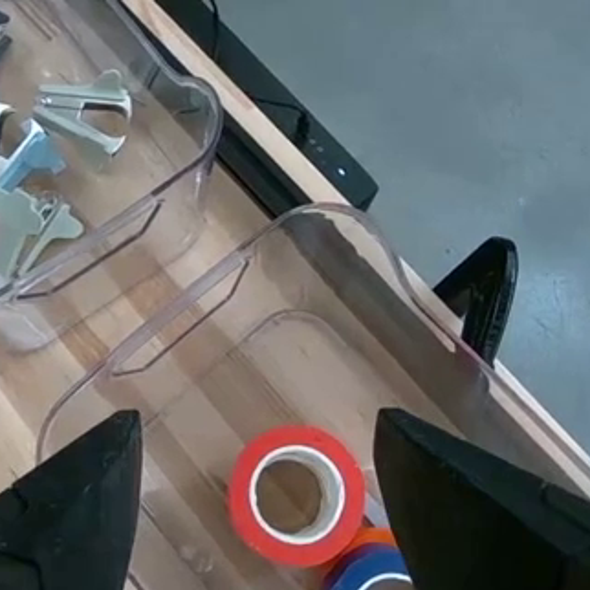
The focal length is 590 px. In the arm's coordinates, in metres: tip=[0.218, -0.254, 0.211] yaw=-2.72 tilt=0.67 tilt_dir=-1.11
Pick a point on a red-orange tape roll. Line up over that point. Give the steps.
Red-orange tape roll: at (295, 493)
Where the gripper would land: (246, 482)
Offset right in the image ≈ 0.027 m
Offset up in the image ≈ -0.002 m
Image right, in the arm's axes = (cos(yaw), sin(yaw)) = (cos(-2.72), sin(-2.72)) = (-0.912, -0.409)
Image up, in the arm's axes = (-sin(yaw), cos(yaw)) = (0.409, -0.912)
Move = offset right × image right + offset up × image up = 0.027 × (-0.912, -0.409) + (-0.002) × (0.409, -0.912) = (-0.025, -0.009) m
New position = tip + move = (0.218, -0.254) + (-0.025, -0.009) = (0.193, -0.263) m
Length of the move = √((-0.025)² + (-0.009)²) = 0.027 m
Already lined up (within 0.02 m)? 0.027 ≥ 0.02, so no
